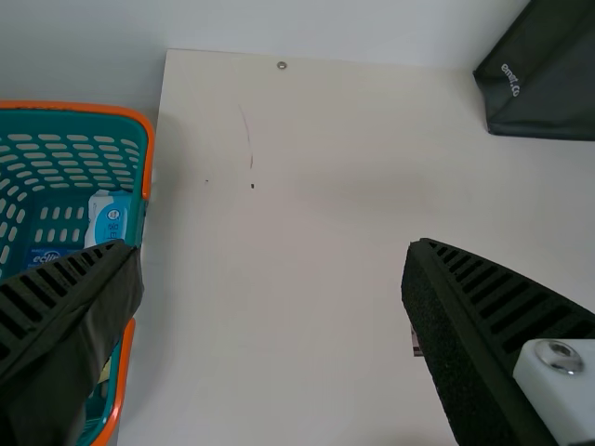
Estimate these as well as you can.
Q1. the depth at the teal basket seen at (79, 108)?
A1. Approximately 42.8 centimeters

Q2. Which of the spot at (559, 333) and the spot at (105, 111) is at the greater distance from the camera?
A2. The spot at (105, 111)

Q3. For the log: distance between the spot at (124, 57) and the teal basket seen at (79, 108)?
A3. Approximately 16.0 centimeters

